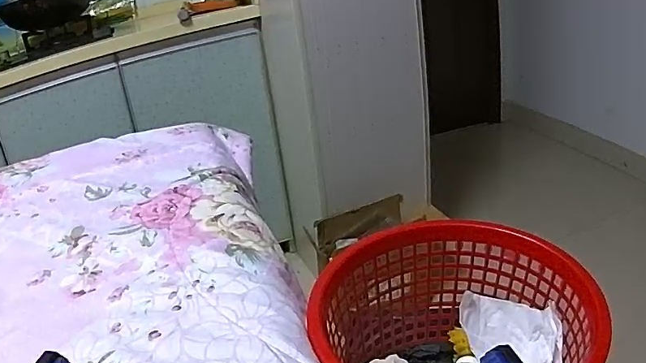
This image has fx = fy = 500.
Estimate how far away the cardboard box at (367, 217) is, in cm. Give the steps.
Physical span ≈ 26.3 cm
Edge pixels: (316, 245), (403, 198)
Span in the image = √((403 - 316)² + (245 - 198)²) = 99 px
Distance = focal length · physical span / span in the image = 500 · 26.3 / 99 = 132.8 cm
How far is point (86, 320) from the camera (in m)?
0.323
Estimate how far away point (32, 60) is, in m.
1.147
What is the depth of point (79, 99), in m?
1.176
